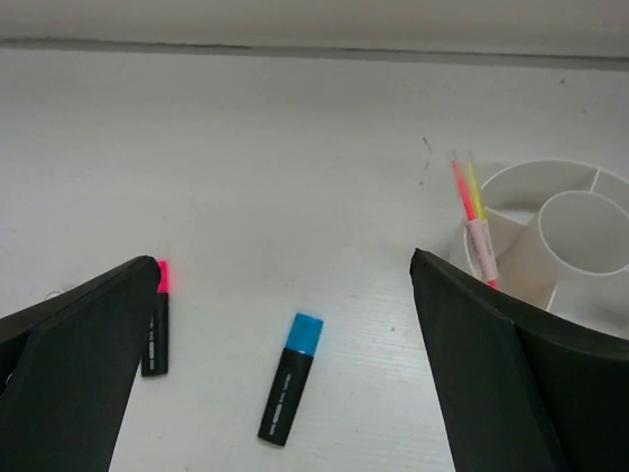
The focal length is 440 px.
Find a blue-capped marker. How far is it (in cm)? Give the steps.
Pixel: (295, 362)
Edges: (271, 441), (310, 316)
Apparent span = sqrt((310 - 271)^2 + (441 - 316)^2) = 131 px
Physical span ≈ 10.4 cm
Depth = focal length * physical span / apparent span = 440 * 10.4 / 131 = 34.9 cm
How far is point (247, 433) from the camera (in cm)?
36.5
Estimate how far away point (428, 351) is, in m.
0.130
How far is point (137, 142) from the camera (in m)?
0.521
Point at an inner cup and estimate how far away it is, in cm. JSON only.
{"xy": [584, 228], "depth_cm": 32.1}
